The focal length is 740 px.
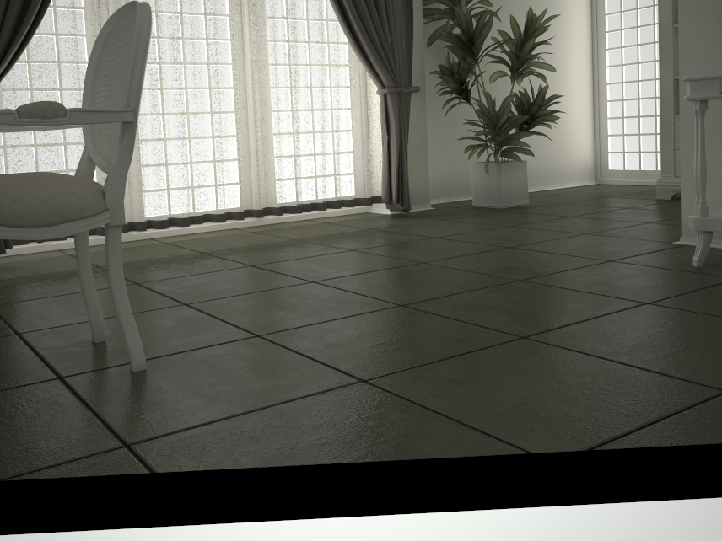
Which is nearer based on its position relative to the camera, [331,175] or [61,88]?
[61,88]

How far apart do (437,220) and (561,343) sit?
3.06m

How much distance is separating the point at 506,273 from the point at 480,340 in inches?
40.6

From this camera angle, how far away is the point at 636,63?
7002 millimetres

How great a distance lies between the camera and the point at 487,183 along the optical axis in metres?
5.83

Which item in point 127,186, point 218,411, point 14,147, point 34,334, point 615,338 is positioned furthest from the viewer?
point 127,186

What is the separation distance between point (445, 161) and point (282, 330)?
4.22 meters

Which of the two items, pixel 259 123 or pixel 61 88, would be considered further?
pixel 259 123

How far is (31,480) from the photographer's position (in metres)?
1.69

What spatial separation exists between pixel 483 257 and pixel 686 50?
1.42 metres

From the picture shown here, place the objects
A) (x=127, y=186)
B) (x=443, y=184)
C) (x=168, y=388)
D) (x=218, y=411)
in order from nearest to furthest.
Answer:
(x=218, y=411)
(x=168, y=388)
(x=127, y=186)
(x=443, y=184)

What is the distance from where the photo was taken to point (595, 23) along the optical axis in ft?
23.8

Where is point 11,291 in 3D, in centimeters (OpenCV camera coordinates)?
(-158, 9, 334)

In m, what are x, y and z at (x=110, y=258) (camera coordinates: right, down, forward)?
(-0.69, -0.03, 2.04)

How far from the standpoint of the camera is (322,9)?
515 cm

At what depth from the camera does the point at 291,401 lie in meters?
1.82

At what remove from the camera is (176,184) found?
15.3ft

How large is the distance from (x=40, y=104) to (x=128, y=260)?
7.68 ft

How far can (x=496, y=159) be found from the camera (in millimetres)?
5577

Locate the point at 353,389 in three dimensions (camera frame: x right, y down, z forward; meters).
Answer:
(-0.02, 0.29, 1.89)

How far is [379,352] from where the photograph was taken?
219cm

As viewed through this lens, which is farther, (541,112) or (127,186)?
(541,112)

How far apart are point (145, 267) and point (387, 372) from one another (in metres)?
2.17
